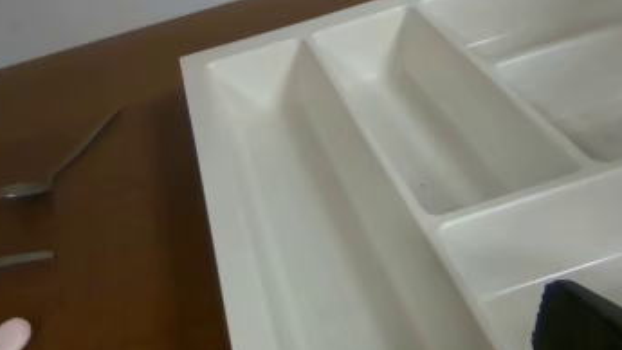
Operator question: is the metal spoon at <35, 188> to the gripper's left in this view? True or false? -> true
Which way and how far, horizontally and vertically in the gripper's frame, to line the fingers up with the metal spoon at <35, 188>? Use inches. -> It's 6.5 inches left and 6.5 inches down in the gripper's frame.
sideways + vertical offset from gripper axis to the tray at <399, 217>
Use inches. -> Aligning the claw with the tray at <399, 217> in the gripper frame takes 2.5 inches right and 3.7 inches down.
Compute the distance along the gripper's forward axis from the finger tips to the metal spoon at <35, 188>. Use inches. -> Looks like 11.1 inches.
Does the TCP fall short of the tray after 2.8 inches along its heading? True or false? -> true
